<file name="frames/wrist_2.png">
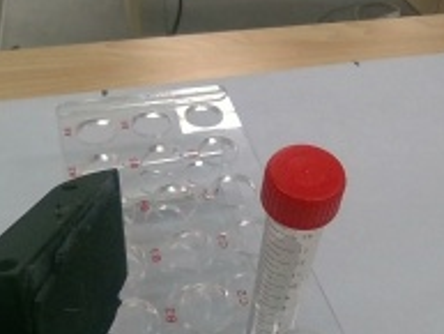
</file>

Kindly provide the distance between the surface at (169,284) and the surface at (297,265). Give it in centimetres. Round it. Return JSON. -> {"estimate_cm": 5}
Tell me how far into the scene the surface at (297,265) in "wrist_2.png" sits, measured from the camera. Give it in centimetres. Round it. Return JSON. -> {"estimate_cm": 14}
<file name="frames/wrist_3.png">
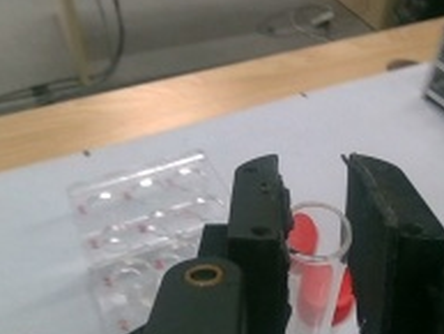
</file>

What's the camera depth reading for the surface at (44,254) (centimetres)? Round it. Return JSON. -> {"estimate_cm": 33}
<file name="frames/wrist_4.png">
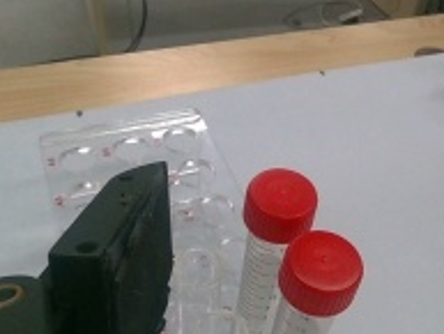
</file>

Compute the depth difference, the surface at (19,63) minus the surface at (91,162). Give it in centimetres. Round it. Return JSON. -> {"estimate_cm": 142}
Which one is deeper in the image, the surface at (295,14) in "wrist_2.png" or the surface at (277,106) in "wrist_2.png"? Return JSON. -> {"estimate": "surface at (295,14) in \"wrist_2.png\""}
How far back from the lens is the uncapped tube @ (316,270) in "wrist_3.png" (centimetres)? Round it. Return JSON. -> {"estimate_cm": 10}
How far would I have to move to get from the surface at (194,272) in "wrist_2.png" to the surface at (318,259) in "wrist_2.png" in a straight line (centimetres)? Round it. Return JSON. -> {"estimate_cm": 11}
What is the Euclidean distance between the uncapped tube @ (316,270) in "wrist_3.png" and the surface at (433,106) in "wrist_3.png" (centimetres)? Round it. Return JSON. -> {"estimate_cm": 40}
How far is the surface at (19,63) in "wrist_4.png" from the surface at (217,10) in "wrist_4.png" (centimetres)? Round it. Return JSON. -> {"estimate_cm": 76}
